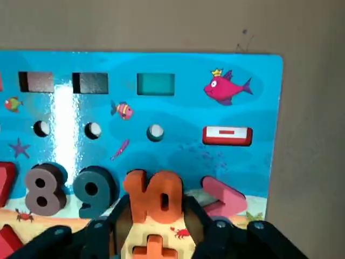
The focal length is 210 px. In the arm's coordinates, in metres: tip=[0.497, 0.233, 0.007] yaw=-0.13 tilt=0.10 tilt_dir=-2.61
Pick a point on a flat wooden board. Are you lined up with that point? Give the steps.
Flat wooden board: pixel (237, 162)
Where the gripper would land: (161, 203)
Gap right in the picture ≈ 0.053 m
Gap up in the picture ≈ 0.033 m
Picture right, in the arm's axes = (cos(yaw), sin(yaw)) = (cos(-0.13), sin(-0.13)) = (0.992, -0.130)
Picture up, in the arm's axes = (-sin(yaw), cos(yaw)) = (0.130, 0.992)
Move = gap right · picture right + gap up · picture up = 0.053 · (0.992, -0.130) + 0.033 · (0.130, 0.992) = (0.057, 0.026) m
New position = tip + move = (0.497, 0.233) + (0.057, 0.026) = (0.554, 0.259) m
Distance to move = √(0.057² + 0.026²) = 0.063 m
Lined up (within 0.02 m)? 0.063 ≥ 0.02, so no
